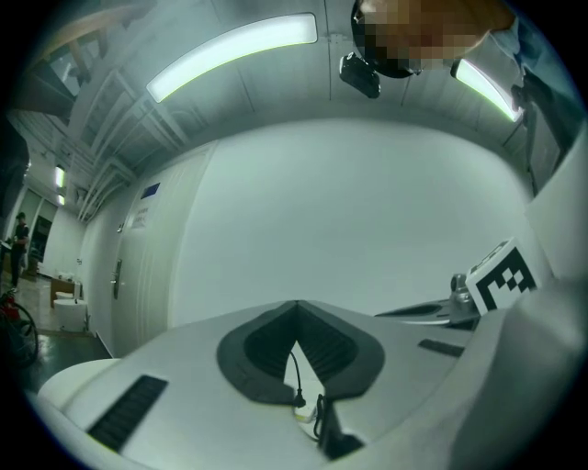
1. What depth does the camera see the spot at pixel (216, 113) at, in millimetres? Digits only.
837
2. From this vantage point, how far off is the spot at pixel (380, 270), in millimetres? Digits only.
398
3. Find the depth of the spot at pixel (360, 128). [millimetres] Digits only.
606
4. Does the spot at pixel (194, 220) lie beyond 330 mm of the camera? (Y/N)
Y
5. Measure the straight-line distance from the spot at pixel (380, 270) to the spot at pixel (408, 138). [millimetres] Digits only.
754
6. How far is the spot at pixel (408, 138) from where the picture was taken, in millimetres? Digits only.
550
